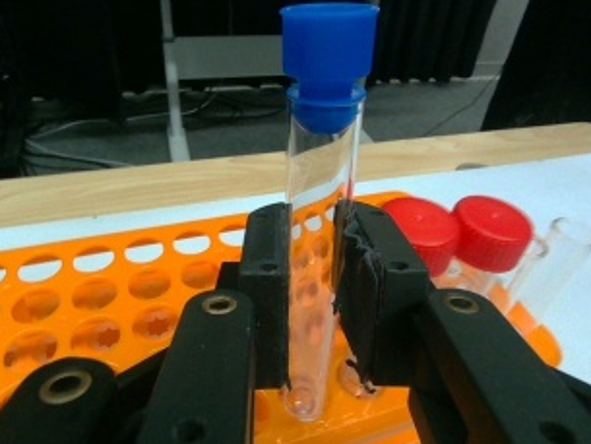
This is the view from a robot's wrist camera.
Q: Depth of the orange rack near (61,313) from the viewer?
[1] 130 cm
[2] 33 cm
[3] 16 cm
[4] 65 cm
A: [3] 16 cm
Q: Depth of the blue cap near (328,51) from the viewer?
[1] 12 cm
[2] 6 cm
A: [2] 6 cm
Q: Depth of the surface at (415,159) from the viewer?
[1] 44 cm
[2] 63 cm
A: [1] 44 cm
